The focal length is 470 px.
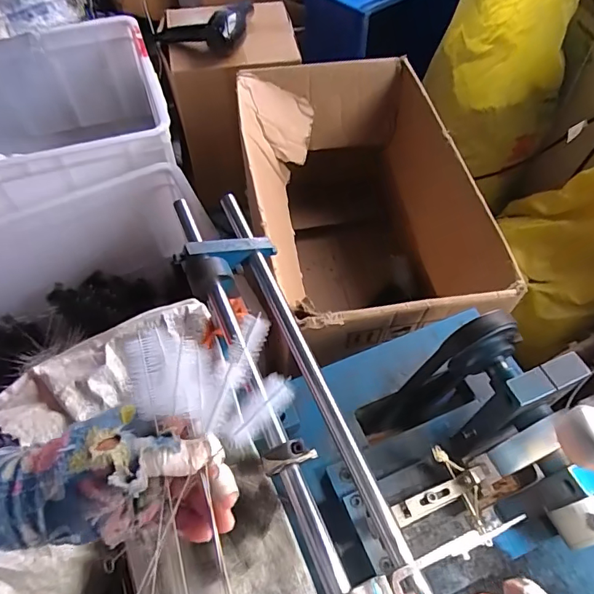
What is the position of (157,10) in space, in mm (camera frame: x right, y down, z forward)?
(-421, -867, 1433)

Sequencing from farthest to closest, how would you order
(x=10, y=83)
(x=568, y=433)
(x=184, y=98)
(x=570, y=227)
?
(x=184, y=98), (x=10, y=83), (x=570, y=227), (x=568, y=433)

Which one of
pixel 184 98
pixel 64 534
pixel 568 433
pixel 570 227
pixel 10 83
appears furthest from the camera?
pixel 184 98

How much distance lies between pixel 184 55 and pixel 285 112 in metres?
0.431

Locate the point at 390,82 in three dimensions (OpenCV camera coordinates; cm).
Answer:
(17.0, -38.9, 85.9)

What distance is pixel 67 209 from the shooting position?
84.8 centimetres

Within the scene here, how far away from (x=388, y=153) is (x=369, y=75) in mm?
144

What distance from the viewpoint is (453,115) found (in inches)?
39.95

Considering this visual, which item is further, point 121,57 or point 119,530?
point 121,57

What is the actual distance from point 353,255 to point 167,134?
0.422 m

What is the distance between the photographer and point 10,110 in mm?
1109

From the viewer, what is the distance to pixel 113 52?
1.057 m

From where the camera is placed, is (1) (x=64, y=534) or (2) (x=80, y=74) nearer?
(1) (x=64, y=534)

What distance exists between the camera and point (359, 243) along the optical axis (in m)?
0.967

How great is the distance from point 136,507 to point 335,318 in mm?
323

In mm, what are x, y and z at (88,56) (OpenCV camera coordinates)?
(-464, -533, 1053)

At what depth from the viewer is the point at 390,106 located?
0.873 metres

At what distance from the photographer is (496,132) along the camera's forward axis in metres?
1.013

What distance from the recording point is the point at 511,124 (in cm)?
100.1

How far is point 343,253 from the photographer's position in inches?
38.41

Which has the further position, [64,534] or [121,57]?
[121,57]

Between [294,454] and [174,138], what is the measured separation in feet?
5.095

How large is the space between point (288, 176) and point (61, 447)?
67.2 centimetres
